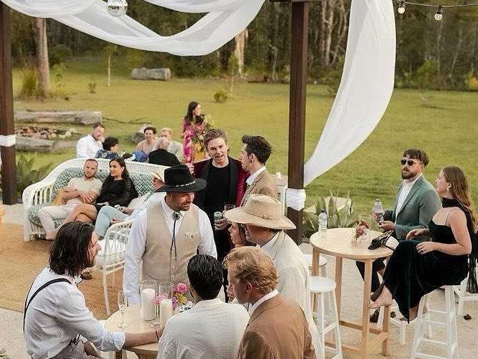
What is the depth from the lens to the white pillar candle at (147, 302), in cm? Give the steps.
Edge pixels: (148, 288), (148, 321)
Real span parallel to the image plane: about 17.4 cm
Span in pixels = 321 - 288 = 33 px
Focal length: about 700 px
Depth = focal length * real span / span in pixels = 700 * 17.4 / 33 = 369.1 cm
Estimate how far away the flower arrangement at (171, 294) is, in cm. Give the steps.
Edge pixels: (157, 295), (189, 294)
Real span parallel to the image plane: about 17.0 cm
Span in pixels = sqrt((189 - 157)^2 + (295 - 294)^2) = 32 px
Depth = focal length * real span / span in pixels = 700 * 17.0 / 32 = 371.9 cm
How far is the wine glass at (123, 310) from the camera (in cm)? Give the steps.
Edge pixels: (122, 291), (122, 329)
Real span parallel to the image plane: about 20.0 cm
Span in pixels = 329 - 291 = 38 px
Depth = focal length * real span / span in pixels = 700 * 20.0 / 38 = 368.4 cm
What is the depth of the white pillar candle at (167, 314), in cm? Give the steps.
Edge pixels: (163, 299), (163, 326)
Real span parallel to the image plane: about 14.2 cm
Span in pixels = 326 - 299 = 27 px
Depth = focal length * real span / span in pixels = 700 * 14.2 / 27 = 368.1 cm
